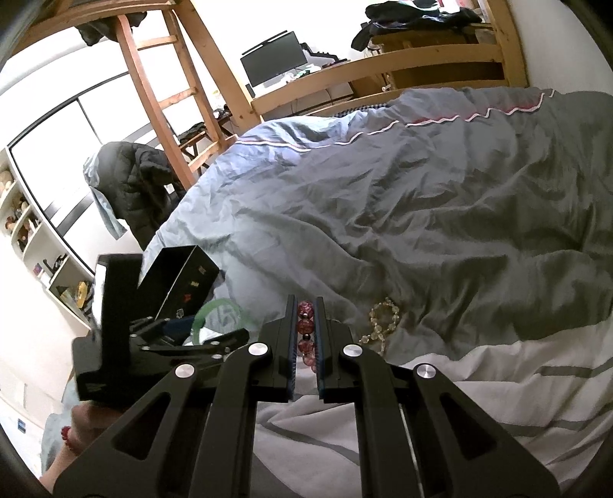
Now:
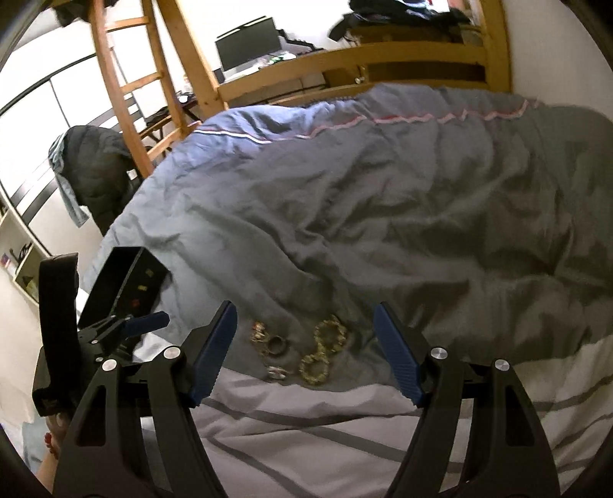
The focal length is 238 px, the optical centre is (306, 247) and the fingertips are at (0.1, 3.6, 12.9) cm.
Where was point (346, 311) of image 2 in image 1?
[399, 291]
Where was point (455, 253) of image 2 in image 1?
[492, 235]
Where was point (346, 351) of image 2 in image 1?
[401, 328]
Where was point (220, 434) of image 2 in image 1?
[275, 418]
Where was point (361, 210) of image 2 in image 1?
[404, 203]
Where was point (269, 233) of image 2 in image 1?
[321, 228]
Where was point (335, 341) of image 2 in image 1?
[389, 321]
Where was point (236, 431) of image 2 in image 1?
[292, 413]
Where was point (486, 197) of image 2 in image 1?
[515, 182]
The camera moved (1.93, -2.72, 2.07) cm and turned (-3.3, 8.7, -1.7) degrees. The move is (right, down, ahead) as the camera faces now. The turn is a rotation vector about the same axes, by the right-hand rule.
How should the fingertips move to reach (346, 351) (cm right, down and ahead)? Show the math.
Match in image 1: (401, 328)
Lens distortion: noticeable, but triangulation still works here
Without the rotation = (401, 328) rotated by (3.3, -8.7, 1.7) degrees = (358, 312)
Disparity in y = 312 - 351 = -39 px
Pixels from centre = 312 - 247 = 65 px
Depth = (focal length * move down - pixels from centre * move ahead) / disparity = (238 * (-2.72) - 65 * 2.07) / (-39) = (-647.36 - 134.55) / (-39) = -781.91 / (-39) = 20.0 cm
Right of the camera ~ 3.7 cm
Down from the camera ~ 9.5 cm
Offset = (right, down, depth) - fingertips = (3.7, 9.5, 20.0) - (0.1, 3.6, 12.9) = (3.6, 5.9, 7.1) cm
If I closed now, would that point be between the fingertips? no
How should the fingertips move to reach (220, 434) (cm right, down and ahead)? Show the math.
Match in image 1: (275, 418)
Lens distortion: too large to triangulate
Depth by eye ~ 15.5 cm
Right of the camera ~ -7.9 cm
Down from the camera ~ 17.2 cm
Offset = (right, down, depth) - fingertips = (-7.9, 17.2, 15.5) - (0.1, 3.6, 12.9) = (-8.0, 13.6, 2.6) cm
If I closed now, would that point be between the fingertips? no
